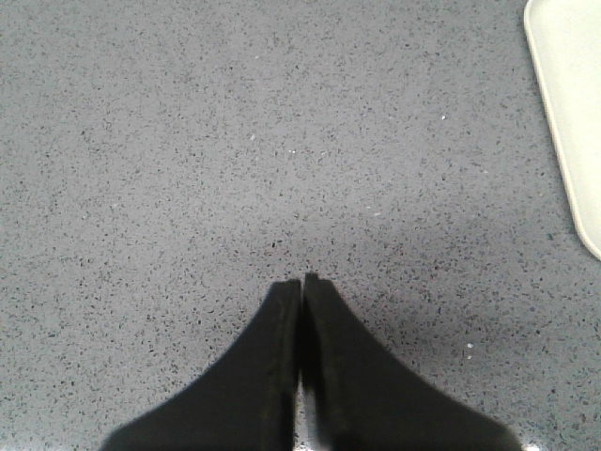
Point [251, 394] is how far from the camera in centimetres?
Answer: 6.9
is point [130, 43] further away than 20 cm from cam
Answer: Yes
Check: point [52, 47] nearer than 20 cm to camera?
Answer: No
Where along the depth axis is point [551, 429], counting from the camera in centimetres?
Answer: 26.3
Estimate how far from the lens point [386, 376] is. (in centimetres)
Answer: 7.5
Tell me the distance from the viewpoint to point [390, 257]. (in centimetres)
Answer: 31.2
From the camera's point of view, is point [89, 14] more than 20 cm away?
Answer: Yes
